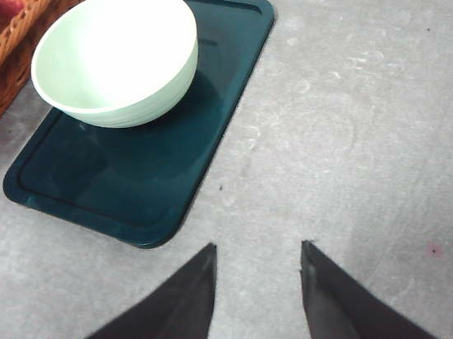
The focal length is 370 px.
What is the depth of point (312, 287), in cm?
10.2
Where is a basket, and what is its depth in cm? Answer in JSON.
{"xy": [8, 56], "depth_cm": 33.2}
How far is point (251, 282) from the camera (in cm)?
25.7
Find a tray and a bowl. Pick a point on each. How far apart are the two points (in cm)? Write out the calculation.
Tray: at (121, 182), depth ~ 30.2 cm
Bowl: at (115, 62), depth ~ 34.4 cm
Gap in the image plane ~ 11.0 cm
Depth gap = 34.4 - 30.2 = 4.2 cm
Straight-line distance = sqrt(gap in the image plane**2 + depth gap**2) = sqrt(11.0**2 + 4.2**2) = 11.8 cm
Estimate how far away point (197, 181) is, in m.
0.293
